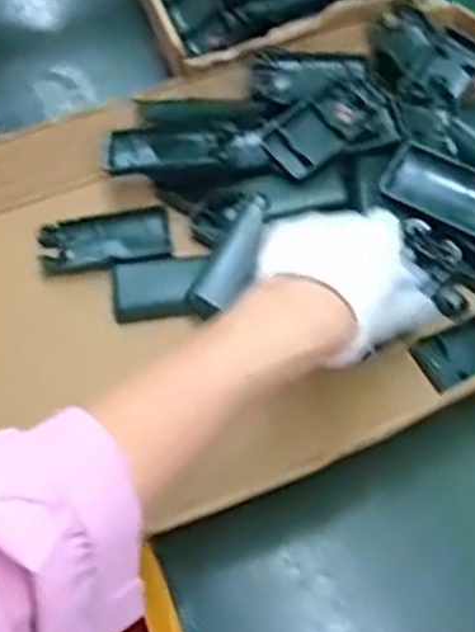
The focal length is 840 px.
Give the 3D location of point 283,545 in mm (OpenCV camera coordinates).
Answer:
(27, 130, 483)

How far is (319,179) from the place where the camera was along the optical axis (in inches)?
23.34

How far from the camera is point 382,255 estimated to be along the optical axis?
1.568ft

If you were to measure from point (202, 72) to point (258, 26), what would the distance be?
5.7 centimetres

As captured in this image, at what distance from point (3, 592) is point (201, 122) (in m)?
0.37

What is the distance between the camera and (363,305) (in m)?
0.45

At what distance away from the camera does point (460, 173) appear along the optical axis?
58.1cm

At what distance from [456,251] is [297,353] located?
0.569 ft

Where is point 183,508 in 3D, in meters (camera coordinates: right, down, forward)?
(-0.027, 0.098, 0.434)

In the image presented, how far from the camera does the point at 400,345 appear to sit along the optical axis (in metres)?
0.54

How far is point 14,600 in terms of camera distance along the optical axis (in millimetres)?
348

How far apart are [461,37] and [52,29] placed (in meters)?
0.40

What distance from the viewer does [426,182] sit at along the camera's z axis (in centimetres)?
58.4

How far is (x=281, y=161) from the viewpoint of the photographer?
60.1cm

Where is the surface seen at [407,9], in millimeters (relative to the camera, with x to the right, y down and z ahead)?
(135, -243, 654)

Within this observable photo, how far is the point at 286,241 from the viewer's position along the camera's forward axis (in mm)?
474
